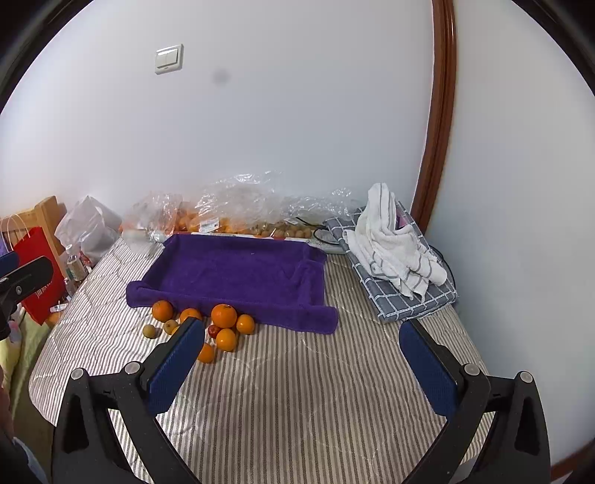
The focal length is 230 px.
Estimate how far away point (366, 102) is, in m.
0.513
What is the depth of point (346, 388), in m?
0.285
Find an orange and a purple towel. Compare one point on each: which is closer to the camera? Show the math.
Orange: pixel (224, 316), depth ≈ 33.3 cm
Purple towel: pixel (273, 281), depth ≈ 45.5 cm
Compare the depths: 33.3 < 45.5
Closer: orange
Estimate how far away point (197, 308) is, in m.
0.360
